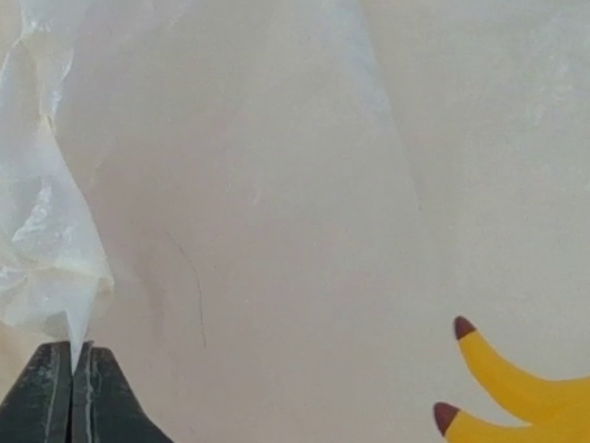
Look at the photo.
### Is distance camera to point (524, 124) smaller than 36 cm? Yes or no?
Yes.

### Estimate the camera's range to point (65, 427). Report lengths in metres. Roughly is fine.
Approx. 0.10 m.

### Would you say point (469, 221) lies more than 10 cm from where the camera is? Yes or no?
Yes.

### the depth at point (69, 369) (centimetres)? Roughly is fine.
Approx. 12 cm.

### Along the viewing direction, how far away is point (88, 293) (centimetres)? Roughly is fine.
Approx. 14 cm.

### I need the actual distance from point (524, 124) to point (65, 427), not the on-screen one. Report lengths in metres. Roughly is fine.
Approx. 0.18 m.

